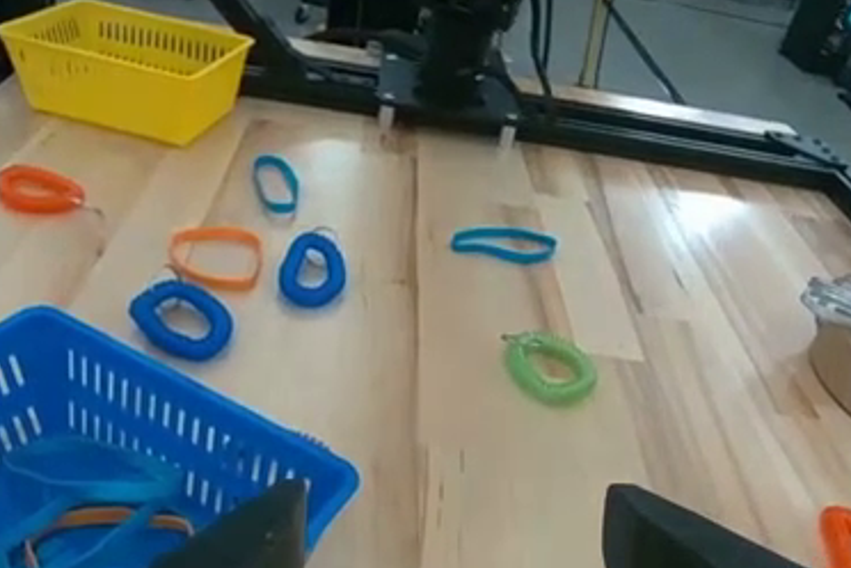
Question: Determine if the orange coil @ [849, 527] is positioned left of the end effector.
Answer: no

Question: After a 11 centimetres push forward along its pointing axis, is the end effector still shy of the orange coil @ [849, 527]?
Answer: yes

